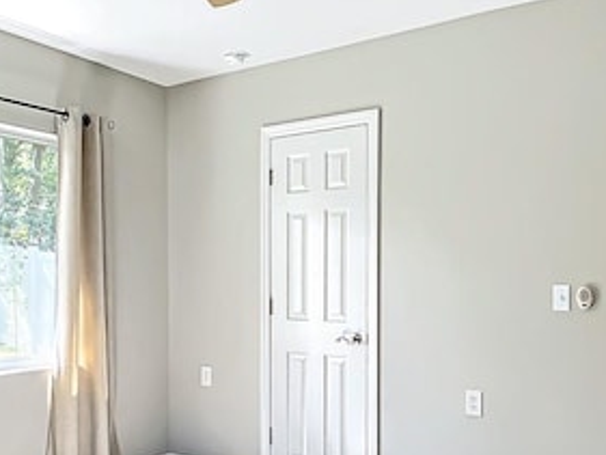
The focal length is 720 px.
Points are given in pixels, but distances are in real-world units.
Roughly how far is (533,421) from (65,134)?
9.22 ft

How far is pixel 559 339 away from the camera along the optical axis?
3.33 meters

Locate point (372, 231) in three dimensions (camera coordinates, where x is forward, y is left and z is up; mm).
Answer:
(3897, -363, -30)

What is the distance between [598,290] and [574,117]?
786 millimetres

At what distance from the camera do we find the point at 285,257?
4254 mm

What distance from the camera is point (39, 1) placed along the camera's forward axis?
3.38 meters

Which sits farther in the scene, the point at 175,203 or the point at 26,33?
the point at 175,203

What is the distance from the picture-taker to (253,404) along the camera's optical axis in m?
4.35

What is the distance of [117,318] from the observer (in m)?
4.35

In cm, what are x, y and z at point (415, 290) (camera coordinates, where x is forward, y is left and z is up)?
(375, -57, -33)

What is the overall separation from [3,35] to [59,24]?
0.32m

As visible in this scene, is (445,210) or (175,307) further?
(175,307)

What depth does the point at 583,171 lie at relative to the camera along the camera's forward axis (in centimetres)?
333

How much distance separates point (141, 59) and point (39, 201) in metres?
1.02

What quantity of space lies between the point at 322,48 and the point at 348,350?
1.69 meters

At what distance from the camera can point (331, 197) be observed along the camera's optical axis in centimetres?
409

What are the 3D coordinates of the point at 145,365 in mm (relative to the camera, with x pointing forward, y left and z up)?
(4527, 1012, -887)

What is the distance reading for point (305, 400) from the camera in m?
4.13

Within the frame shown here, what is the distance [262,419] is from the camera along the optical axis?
4288mm

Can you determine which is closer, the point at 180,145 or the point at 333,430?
the point at 333,430

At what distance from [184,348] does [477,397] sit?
6.49 ft
